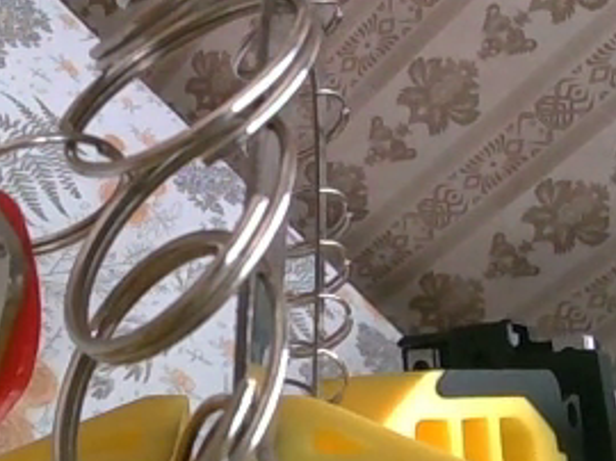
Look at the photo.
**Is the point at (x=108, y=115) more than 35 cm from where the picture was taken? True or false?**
True

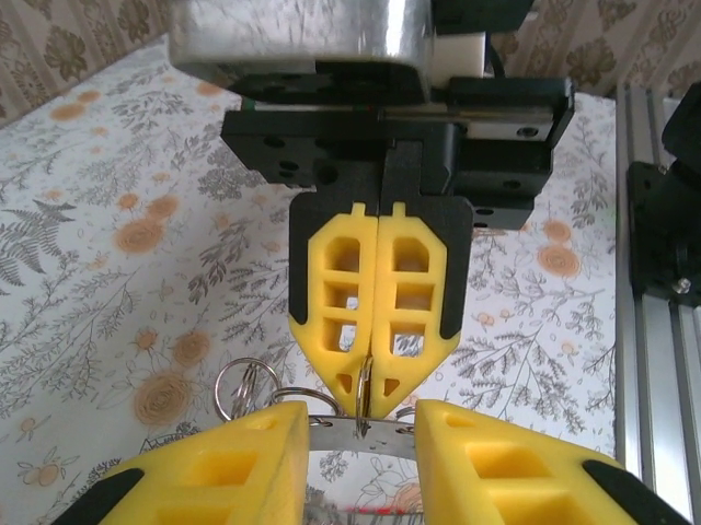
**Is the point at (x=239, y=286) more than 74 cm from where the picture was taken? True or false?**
False

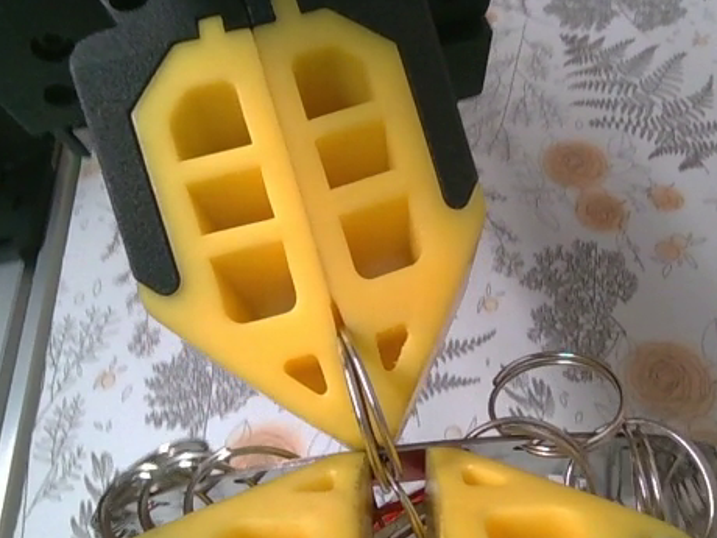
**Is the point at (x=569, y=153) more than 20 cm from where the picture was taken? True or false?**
True

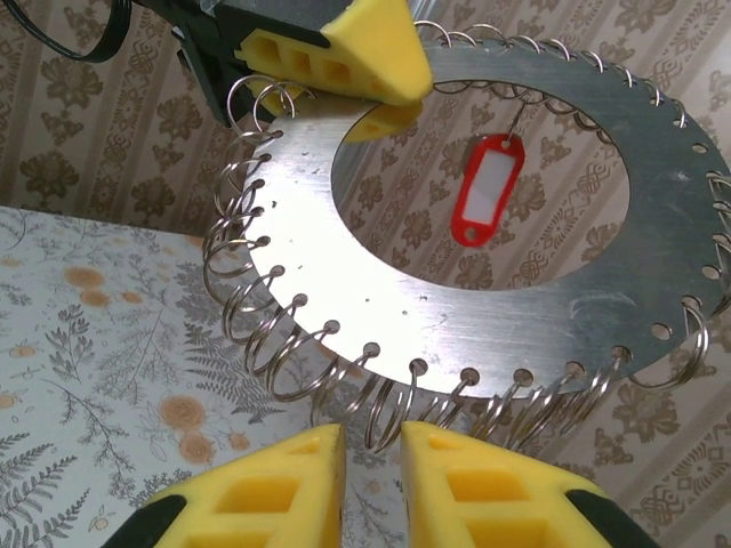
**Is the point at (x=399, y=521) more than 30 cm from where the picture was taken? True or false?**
True

